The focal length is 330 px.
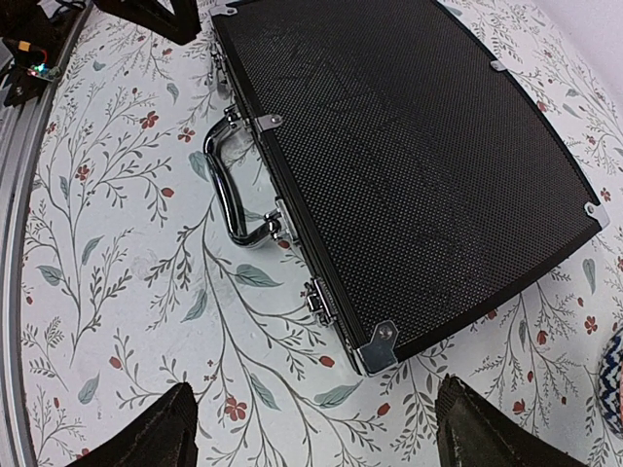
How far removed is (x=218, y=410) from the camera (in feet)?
0.609

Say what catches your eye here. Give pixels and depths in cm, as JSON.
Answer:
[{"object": "latch", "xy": [318, 295], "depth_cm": 16.9}, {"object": "handle", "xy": [226, 186], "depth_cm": 23.0}]

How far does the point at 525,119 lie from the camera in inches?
7.72

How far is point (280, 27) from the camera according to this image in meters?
0.219

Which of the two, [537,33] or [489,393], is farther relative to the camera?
[537,33]

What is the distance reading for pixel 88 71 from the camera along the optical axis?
11.45 inches

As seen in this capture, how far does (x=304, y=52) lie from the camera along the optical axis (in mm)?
209

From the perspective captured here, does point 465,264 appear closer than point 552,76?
Yes

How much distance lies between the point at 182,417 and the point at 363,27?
0.873ft

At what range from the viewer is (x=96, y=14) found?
0.339 metres

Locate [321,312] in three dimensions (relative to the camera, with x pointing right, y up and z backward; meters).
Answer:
(0.004, -0.043, -0.172)

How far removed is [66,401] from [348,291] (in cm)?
22.6

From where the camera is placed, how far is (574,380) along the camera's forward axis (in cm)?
18.9

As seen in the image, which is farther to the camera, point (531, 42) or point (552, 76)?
point (531, 42)

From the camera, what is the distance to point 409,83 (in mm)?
201

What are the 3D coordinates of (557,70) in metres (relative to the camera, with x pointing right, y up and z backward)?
(0.314, 0.207, -0.311)

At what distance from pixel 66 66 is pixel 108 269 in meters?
0.291

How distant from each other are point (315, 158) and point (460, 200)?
0.275ft
